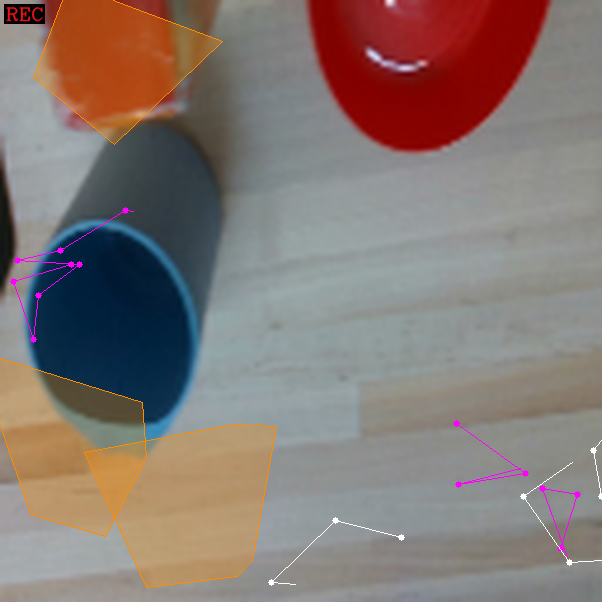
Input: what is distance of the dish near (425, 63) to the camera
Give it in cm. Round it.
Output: 32
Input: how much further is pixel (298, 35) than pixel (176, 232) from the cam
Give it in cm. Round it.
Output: 5
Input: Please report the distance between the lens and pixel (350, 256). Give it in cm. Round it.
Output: 36
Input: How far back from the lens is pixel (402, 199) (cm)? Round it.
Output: 34
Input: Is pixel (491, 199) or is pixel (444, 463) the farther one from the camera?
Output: pixel (444, 463)
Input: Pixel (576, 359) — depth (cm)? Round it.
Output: 38
